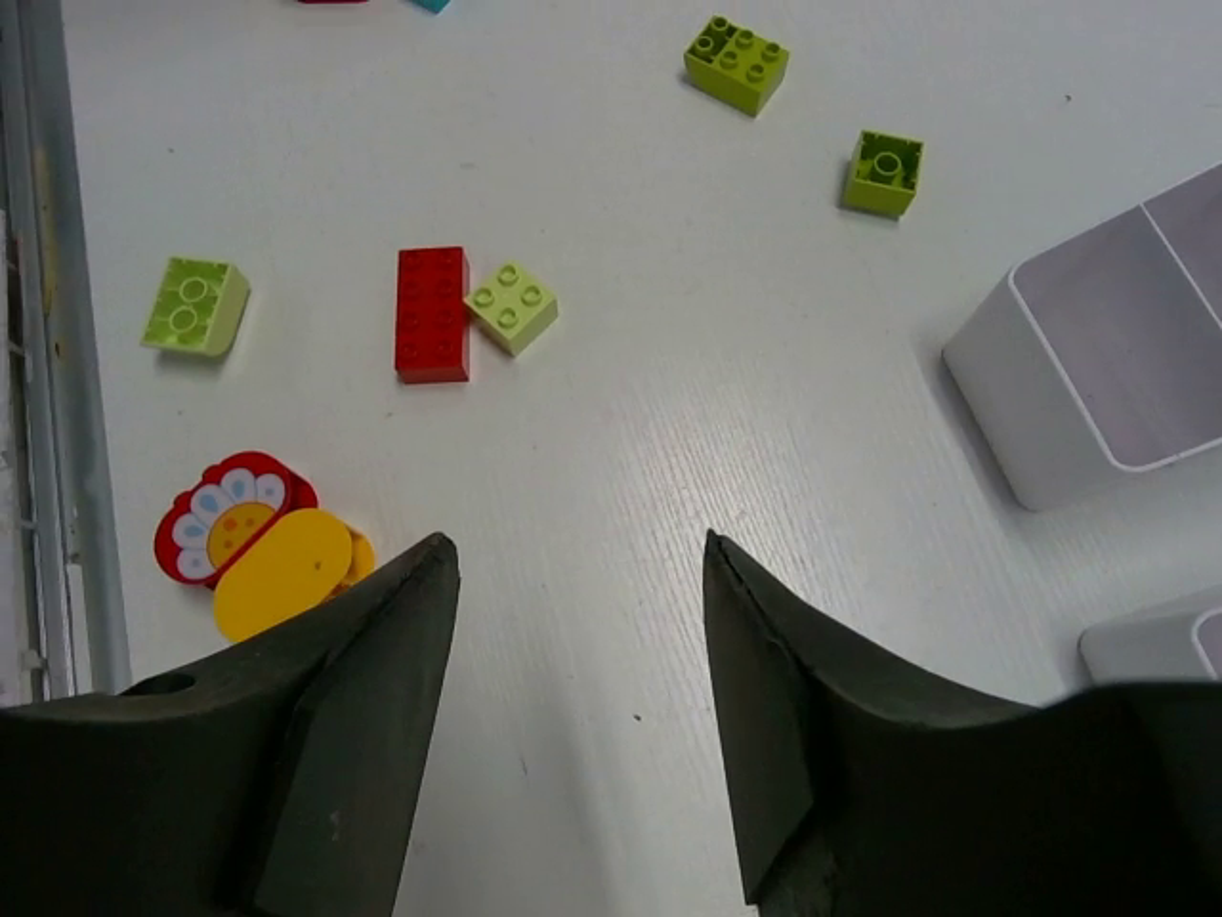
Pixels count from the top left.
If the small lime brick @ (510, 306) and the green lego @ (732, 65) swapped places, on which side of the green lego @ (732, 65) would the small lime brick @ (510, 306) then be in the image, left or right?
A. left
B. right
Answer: B
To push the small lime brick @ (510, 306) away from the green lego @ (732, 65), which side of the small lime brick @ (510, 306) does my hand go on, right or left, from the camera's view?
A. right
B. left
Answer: A
